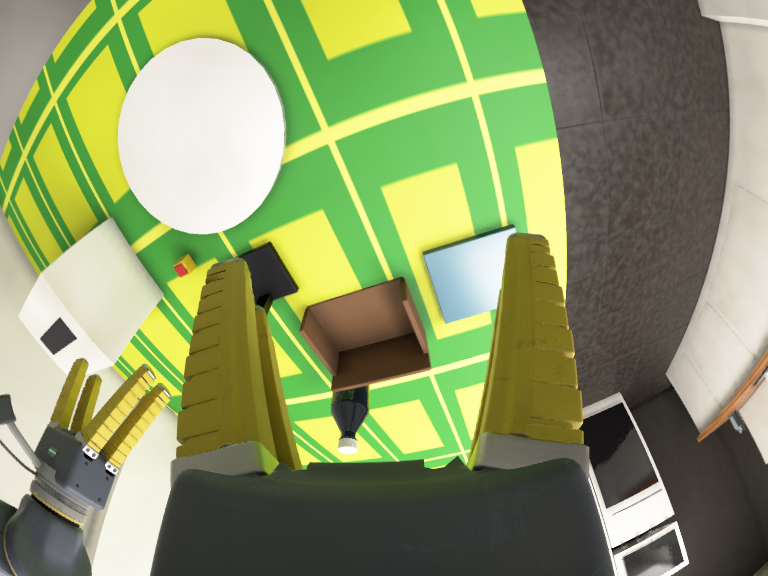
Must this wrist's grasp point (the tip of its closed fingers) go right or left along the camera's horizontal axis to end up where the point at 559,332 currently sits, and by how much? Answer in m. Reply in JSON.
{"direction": "right", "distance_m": 0.054}

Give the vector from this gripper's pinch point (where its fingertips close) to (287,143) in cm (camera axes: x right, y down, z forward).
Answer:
(-11.6, -17.5, 18.5)

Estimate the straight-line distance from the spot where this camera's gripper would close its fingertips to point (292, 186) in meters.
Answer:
0.278

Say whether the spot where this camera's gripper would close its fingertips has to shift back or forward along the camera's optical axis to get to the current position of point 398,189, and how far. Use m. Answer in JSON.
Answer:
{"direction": "forward", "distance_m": 0.225}

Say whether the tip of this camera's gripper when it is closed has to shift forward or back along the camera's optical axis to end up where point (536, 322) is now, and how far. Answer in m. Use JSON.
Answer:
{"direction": "back", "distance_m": 0.065}

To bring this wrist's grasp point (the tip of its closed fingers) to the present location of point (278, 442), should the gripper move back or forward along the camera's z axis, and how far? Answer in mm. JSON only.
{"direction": "back", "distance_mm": 58}

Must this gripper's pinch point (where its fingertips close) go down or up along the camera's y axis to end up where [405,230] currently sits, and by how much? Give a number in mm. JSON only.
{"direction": "up", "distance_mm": 75}

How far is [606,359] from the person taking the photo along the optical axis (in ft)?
6.019

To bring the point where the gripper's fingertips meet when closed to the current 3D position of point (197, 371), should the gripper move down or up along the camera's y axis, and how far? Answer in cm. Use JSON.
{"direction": "down", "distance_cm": 2.8}

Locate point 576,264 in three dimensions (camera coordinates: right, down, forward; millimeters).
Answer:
(995, -121, 1342)

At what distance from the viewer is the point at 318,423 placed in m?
0.705

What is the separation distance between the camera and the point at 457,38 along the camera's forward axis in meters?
0.258

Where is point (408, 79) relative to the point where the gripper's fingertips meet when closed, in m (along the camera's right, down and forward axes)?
(0.032, -0.237, 0.144)

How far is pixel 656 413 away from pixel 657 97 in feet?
10.699

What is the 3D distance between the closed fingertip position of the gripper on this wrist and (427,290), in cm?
32.7

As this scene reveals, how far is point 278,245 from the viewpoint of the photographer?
41.5cm

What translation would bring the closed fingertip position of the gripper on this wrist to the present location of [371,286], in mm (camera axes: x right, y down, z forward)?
(-16, 1, 309)

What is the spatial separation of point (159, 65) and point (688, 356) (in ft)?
11.676

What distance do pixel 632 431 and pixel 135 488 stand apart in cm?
323.1

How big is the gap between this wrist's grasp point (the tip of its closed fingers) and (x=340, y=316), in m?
0.351
